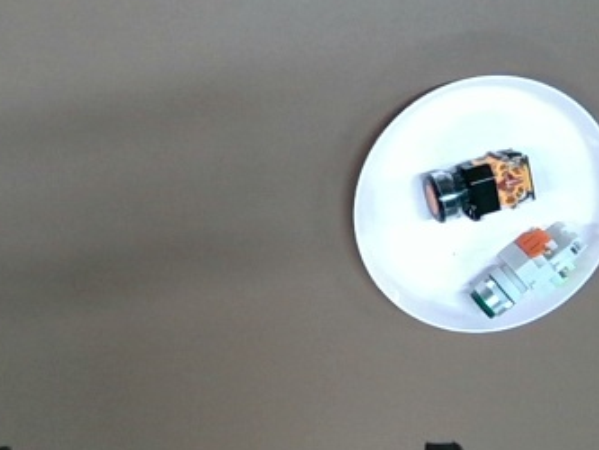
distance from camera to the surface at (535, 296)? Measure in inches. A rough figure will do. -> 20 in.
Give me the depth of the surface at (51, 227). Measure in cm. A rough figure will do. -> 49 cm.
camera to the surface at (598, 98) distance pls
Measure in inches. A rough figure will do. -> 19 in.
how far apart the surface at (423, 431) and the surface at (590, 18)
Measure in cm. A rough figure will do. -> 33 cm.
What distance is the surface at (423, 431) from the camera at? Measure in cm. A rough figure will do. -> 56 cm.
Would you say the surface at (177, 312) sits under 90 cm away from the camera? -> Yes.
